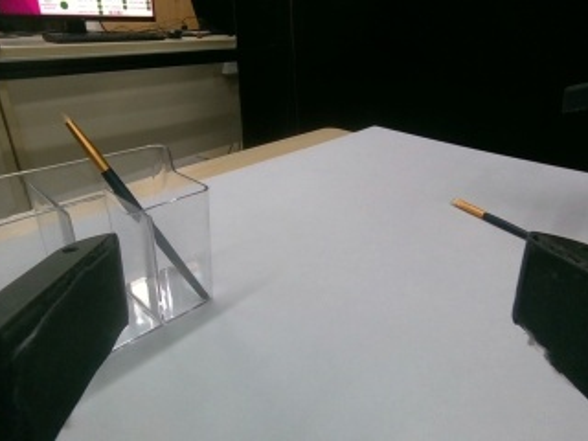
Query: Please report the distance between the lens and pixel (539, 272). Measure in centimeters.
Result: It's about 7.6 centimeters away.
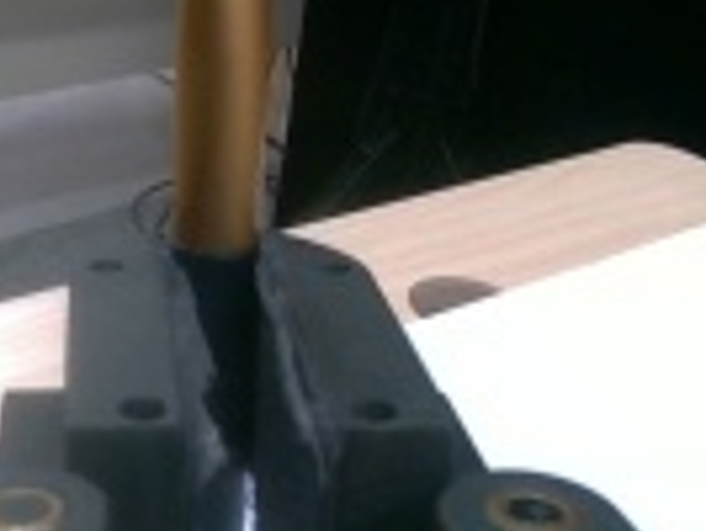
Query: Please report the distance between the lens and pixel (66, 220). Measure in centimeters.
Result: It's about 192.9 centimeters away.
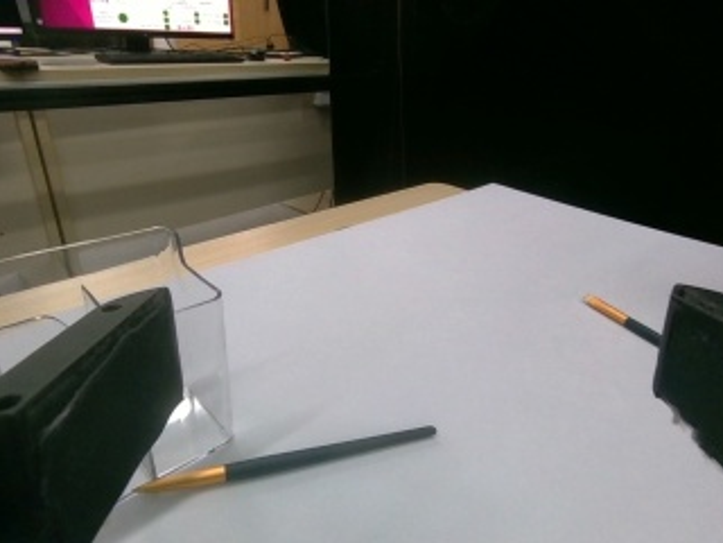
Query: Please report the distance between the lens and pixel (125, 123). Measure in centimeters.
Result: It's about 142.0 centimeters away.
